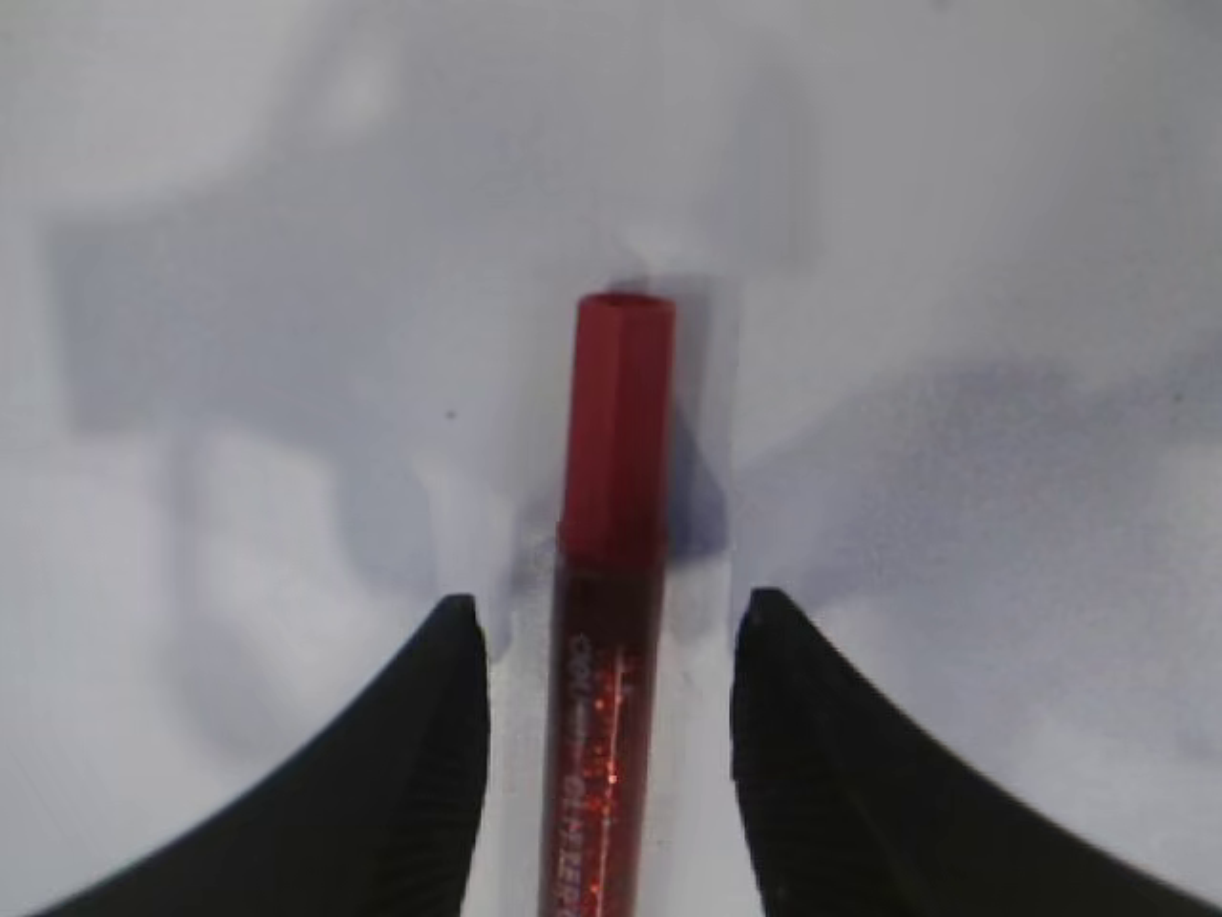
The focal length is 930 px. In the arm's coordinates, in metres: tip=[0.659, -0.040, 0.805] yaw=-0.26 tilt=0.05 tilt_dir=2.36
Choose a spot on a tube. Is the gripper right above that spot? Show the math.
Tube: pixel (611, 633)
Where the gripper would land: (606, 618)
Offset right in the picture ≈ 0.000 m
Offset up in the picture ≈ 0.002 m
Picture right, in the arm's axes = (cos(yaw), sin(yaw)) = (cos(-0.26), sin(-0.26)) = (0.966, -0.257)
Picture up, in the arm's axes = (-sin(yaw), cos(yaw)) = (0.257, 0.966)
Move = offset right · picture right + offset up · picture up = 0.000 · (0.966, -0.257) + 0.002 · (0.257, 0.966) = (0.001, 0.002) m
New position = tip + move = (0.659, -0.040) + (0.001, 0.002) = (0.660, -0.038) m
Length of the move = √(0.001² + 0.002²) = 0.002 m
Lined up (within 0.02 m)? 0.002 < 0.02, so yes
